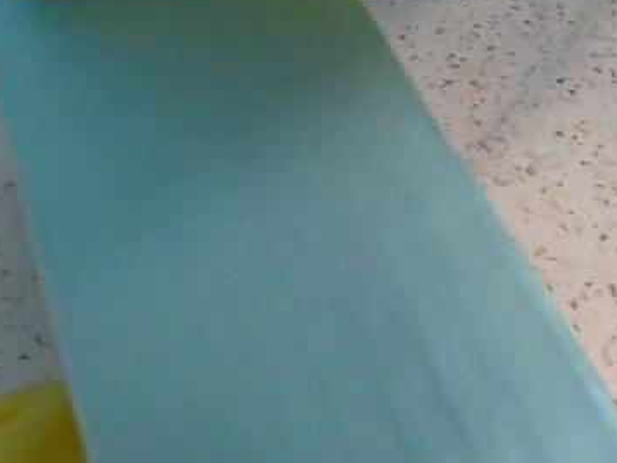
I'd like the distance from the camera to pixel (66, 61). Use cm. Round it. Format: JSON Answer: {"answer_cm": 6}
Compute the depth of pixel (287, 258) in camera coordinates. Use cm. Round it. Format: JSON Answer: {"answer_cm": 6}
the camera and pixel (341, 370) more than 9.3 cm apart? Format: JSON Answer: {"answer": false}
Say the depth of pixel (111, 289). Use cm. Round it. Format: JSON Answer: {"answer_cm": 6}
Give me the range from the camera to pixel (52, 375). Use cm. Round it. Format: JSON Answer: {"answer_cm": 17}
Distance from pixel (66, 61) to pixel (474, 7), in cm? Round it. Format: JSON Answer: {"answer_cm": 19}
